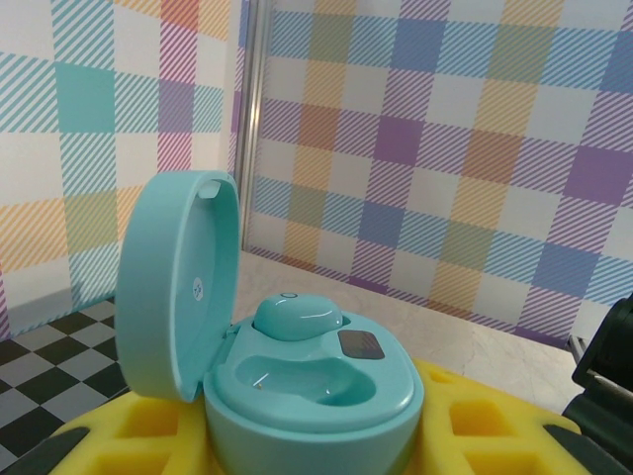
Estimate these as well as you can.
How far are the surface at x=227, y=47 and the surface at x=135, y=69 from each other? Use a full sentence.
Taking depth into account, the surface at x=227, y=47 and the surface at x=135, y=69 are 246 millimeters apart.
Where along the depth axis is the surface at x=270, y=268, counting from the camera? Use a full sentence.
Seen from the camera, the surface at x=270, y=268 lies at a depth of 823 millimeters.
Is the surface at x=227, y=47 set back farther from the camera than the surface at x=135, y=69? (Y/N)
Y
Tell me how far it is between the surface at x=270, y=268 and the surface at x=56, y=110. Use a full sentence.
distance from the surface at x=270, y=268 to the surface at x=56, y=110 is roughly 465 millimeters
Answer this for the image: the surface at x=229, y=283 closer to the camera than the surface at x=25, y=324? (Y/N)
Y
Which is more close to camera, the surface at x=146, y=72 or the surface at x=56, y=110? Use a full sentence.
Between the surface at x=146, y=72 and the surface at x=56, y=110, the one closer to the camera is the surface at x=56, y=110.
Please compute the straight-line distance between the surface at x=25, y=324 and the surface at x=229, y=283. Use a full sentence.
Between the surface at x=25, y=324 and the surface at x=229, y=283, the distance is 579 millimeters.
